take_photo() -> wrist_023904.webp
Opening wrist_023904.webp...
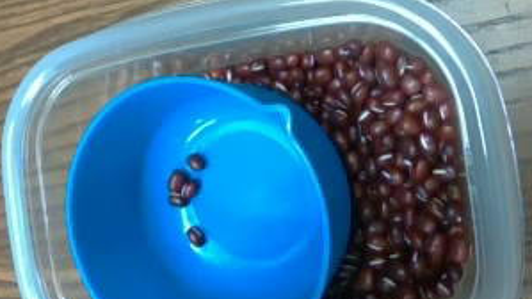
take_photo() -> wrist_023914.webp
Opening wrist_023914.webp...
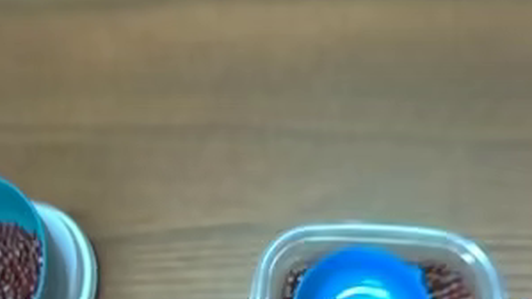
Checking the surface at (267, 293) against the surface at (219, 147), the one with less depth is the surface at (267, 293).
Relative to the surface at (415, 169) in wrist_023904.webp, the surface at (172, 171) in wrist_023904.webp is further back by 3.2cm.
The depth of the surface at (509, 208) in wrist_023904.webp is 14.5cm.
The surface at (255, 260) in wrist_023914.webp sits 47.7cm from the camera.
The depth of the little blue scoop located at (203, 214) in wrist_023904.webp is 21.5cm.
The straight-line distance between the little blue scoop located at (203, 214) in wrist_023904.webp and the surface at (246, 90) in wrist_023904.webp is 7.1cm.
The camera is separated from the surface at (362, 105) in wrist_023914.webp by 53.1cm.
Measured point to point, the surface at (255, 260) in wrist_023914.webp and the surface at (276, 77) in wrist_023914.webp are 18.2cm apart.
